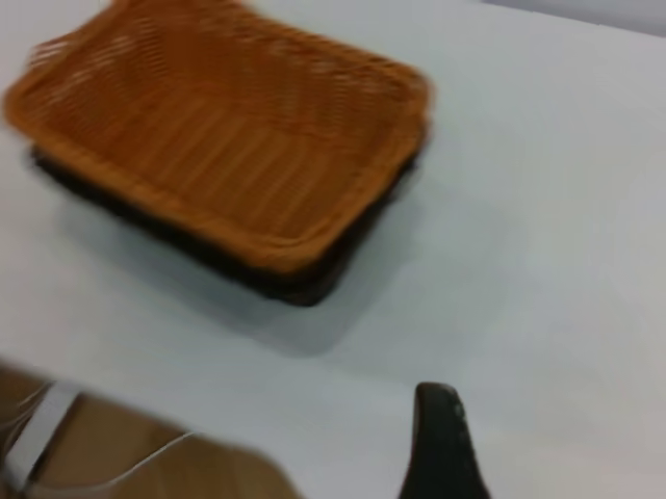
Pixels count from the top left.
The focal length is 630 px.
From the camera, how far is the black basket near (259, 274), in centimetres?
I'd say 43.7 cm.
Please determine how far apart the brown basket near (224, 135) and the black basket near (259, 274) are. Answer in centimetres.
Just about 20.7 cm.
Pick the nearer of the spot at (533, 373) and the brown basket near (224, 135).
the spot at (533, 373)
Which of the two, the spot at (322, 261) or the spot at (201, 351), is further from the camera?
I'd go with the spot at (201, 351).
